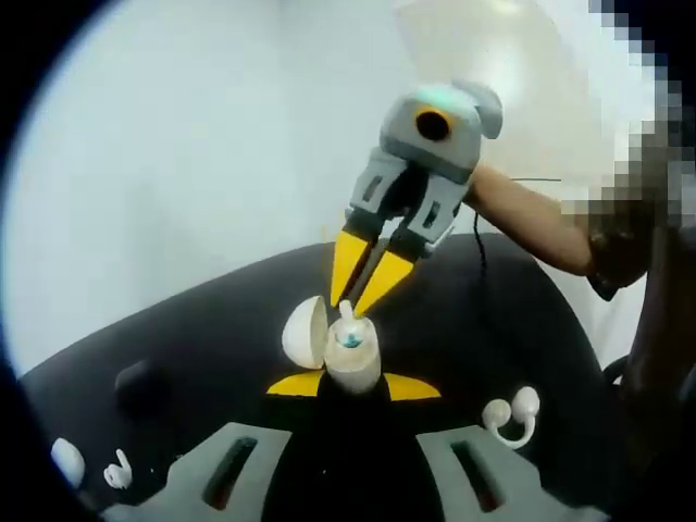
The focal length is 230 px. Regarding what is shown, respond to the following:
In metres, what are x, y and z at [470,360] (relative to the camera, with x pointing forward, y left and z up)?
(0.128, -0.075, -0.060)

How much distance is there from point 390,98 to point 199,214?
66.3 centimetres

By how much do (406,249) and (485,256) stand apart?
278mm

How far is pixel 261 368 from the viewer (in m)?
0.157

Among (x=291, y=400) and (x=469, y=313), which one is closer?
(x=291, y=400)

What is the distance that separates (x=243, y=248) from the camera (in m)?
0.622

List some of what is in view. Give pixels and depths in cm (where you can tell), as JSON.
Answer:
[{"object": "lid", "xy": [303, 332], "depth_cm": 10.1}, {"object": "small earphone", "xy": [117, 473]}, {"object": "white charging case", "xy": [352, 357], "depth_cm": 10.3}, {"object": "white ear-hook earphone", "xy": [511, 415], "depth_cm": 7.2}, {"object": "black case", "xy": [136, 383]}, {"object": "black mat", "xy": [218, 326], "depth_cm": 24.0}]

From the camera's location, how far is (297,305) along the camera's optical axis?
0.281 meters

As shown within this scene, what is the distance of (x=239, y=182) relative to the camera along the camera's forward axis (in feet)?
1.954

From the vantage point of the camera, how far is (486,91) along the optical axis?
109mm

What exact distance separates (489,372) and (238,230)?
67.3cm

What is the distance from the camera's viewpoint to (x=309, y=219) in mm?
854

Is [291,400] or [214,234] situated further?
[214,234]

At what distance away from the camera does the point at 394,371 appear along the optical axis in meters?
0.135

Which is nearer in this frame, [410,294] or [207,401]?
[207,401]

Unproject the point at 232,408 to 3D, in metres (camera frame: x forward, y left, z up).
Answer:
(0.112, 0.079, -0.090)

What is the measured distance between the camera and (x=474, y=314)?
182 mm

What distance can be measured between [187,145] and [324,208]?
52.6 centimetres
